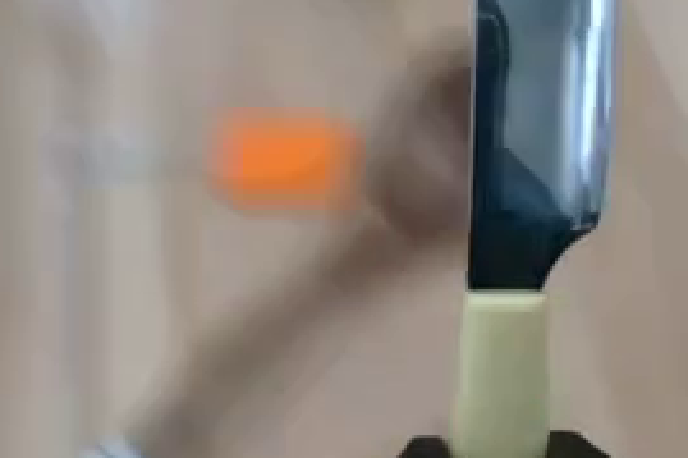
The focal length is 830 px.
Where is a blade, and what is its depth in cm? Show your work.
Position in the image: (528, 31)
Edges: (475, 72), (611, 78)
Size in the image = √((611 - 475)² + (78 - 72)²) = 136 px
True size ≈ 1.4 cm
Depth = focal length · true size / size in the image = 830 · 1.4 / 136 = 8.5 cm
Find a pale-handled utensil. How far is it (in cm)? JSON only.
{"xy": [556, 116], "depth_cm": 8.7}
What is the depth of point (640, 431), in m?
0.224
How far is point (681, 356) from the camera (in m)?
0.225
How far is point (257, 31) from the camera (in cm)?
35.5
